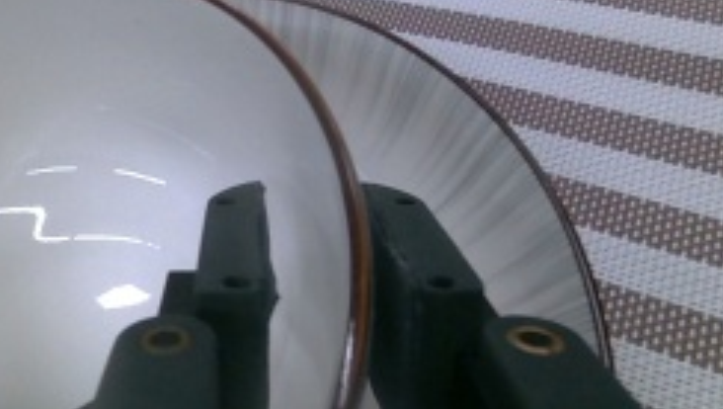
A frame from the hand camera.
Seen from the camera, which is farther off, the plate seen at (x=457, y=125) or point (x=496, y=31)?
point (x=496, y=31)

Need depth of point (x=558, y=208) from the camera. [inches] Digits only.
4.8

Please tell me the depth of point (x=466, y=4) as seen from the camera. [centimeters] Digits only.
19.3

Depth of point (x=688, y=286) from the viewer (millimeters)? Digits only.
148

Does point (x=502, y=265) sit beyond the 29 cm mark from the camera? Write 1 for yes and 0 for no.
0

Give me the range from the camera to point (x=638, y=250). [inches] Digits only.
6.0

